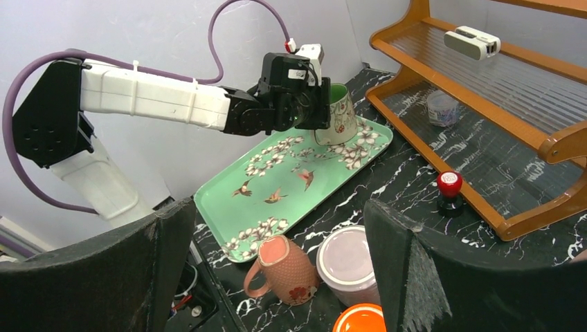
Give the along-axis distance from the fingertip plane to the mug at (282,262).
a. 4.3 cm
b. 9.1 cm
b.
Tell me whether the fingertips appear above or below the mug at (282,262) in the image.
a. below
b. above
b.
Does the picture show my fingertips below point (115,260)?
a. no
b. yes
a.
